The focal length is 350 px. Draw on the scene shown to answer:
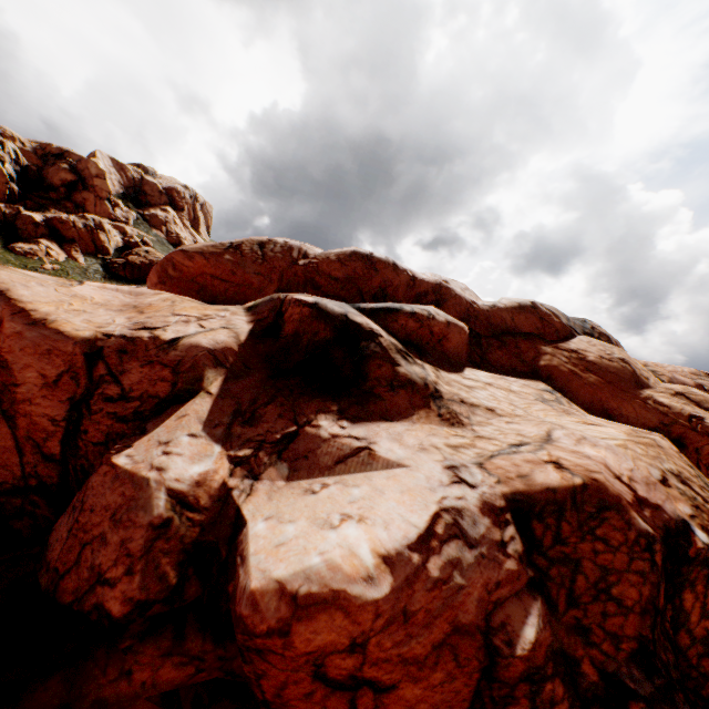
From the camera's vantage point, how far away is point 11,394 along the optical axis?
13109 mm

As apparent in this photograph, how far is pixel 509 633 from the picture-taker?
7777 millimetres

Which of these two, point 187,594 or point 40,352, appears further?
point 40,352

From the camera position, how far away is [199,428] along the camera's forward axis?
11922mm

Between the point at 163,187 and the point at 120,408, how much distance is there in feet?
265

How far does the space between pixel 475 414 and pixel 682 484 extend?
6537mm

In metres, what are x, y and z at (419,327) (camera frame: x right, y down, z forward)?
(3.50, -1.47, 19.14)

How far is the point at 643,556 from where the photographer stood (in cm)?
878

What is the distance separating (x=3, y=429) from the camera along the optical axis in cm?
1320

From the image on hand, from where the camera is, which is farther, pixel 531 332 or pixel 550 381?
pixel 531 332

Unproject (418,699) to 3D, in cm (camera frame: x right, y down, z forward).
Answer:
(133, 721, 741)

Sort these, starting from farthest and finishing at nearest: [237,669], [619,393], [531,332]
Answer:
[531,332] → [619,393] → [237,669]

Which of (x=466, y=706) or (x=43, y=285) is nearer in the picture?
(x=466, y=706)

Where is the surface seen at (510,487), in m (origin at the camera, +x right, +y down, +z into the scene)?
(4.46, 3.82, 10.16)

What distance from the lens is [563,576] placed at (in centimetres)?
870

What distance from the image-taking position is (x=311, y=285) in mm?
22656

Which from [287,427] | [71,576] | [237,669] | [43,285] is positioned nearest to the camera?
[237,669]

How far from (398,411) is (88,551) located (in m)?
10.5

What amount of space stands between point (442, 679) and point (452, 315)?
18811 millimetres

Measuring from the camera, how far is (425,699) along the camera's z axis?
742 cm

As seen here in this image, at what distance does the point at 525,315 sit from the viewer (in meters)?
24.8

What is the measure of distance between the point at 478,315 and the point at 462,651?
19131 mm

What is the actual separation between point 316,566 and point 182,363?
942cm
